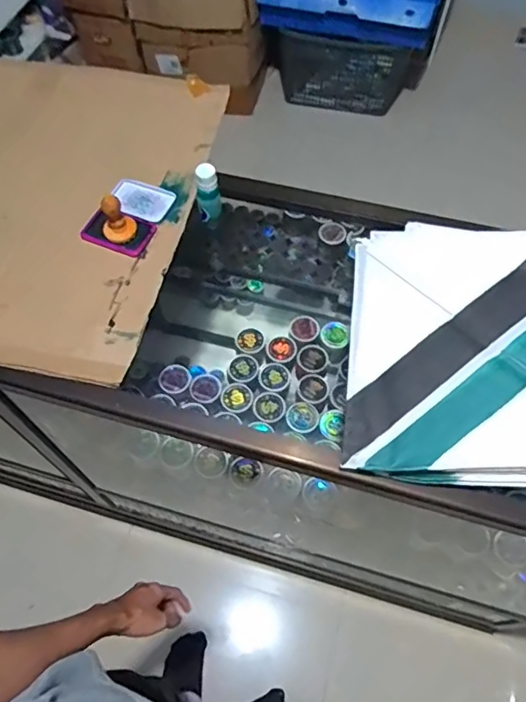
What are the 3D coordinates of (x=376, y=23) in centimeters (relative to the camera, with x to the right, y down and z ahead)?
(43.0, -124.1, 203.4)

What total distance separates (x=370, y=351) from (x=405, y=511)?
340mm

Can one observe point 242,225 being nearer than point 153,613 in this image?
No

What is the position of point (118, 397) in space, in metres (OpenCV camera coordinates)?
(-0.189, 0.060, 0.697)

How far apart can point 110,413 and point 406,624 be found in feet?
5.467

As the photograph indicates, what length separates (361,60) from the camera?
218.9 centimetres

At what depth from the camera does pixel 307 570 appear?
1291mm

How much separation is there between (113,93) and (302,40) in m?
1.408

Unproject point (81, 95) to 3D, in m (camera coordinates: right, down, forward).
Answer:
(-0.355, -0.500, 1.045)

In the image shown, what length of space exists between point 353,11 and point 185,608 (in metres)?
2.099

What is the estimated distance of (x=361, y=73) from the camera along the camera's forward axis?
2.225 metres

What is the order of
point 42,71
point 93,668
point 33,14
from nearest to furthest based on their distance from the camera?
point 93,668
point 42,71
point 33,14

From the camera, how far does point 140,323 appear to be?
2.450 feet

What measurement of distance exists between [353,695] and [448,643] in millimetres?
404

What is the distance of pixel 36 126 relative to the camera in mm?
1022

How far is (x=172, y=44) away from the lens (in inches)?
88.07

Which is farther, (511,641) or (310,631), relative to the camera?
(310,631)

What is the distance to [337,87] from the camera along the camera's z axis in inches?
91.15

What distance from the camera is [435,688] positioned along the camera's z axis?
1.730 metres

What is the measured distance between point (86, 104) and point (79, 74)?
5.9 cm

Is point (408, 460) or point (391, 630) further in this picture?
point (391, 630)

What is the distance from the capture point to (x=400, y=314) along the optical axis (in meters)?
1.028

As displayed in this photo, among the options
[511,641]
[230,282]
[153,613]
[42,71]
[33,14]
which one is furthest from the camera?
[33,14]
